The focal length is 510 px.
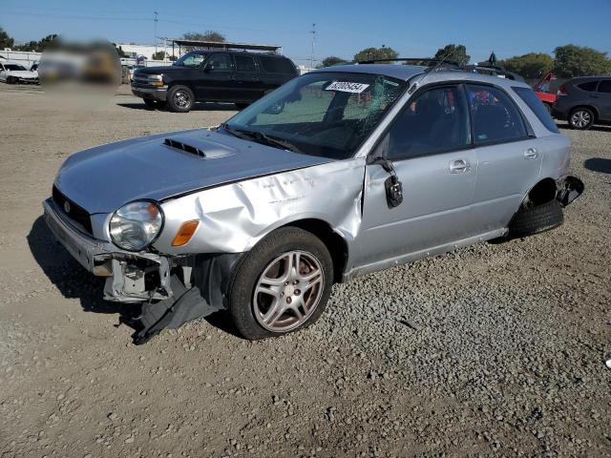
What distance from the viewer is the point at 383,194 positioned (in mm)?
3402

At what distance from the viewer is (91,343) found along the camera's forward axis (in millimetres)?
3057

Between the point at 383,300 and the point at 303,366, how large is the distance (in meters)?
1.06

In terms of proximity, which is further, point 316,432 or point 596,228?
point 596,228

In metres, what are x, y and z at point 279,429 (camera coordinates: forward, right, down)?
(2.49, -0.13, 0.97)

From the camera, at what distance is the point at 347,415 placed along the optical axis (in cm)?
261

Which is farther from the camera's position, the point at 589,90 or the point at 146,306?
the point at 589,90

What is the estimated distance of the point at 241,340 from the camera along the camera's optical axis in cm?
319

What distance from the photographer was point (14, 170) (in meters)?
6.85

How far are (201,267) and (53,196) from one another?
140cm

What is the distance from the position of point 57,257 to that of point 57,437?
2.13m

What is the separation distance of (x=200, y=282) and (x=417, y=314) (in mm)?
1592

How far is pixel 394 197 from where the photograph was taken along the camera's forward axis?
3422 mm

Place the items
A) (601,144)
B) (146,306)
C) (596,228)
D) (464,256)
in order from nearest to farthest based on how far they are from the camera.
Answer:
1. (146,306)
2. (464,256)
3. (596,228)
4. (601,144)

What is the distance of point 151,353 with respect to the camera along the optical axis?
3.01m

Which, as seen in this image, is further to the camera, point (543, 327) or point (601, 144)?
point (601, 144)

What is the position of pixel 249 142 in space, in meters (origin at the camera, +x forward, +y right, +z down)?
(3.66, -0.40, -0.62)

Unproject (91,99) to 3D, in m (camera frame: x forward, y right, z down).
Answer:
(7.72, -3.22, -1.94)

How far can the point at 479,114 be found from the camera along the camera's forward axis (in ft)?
13.6

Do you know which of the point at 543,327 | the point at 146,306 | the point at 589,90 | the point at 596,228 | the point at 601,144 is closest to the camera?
the point at 146,306

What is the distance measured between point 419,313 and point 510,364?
2.40ft

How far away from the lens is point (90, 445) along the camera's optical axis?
2314 millimetres

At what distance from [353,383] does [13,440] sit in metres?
1.67
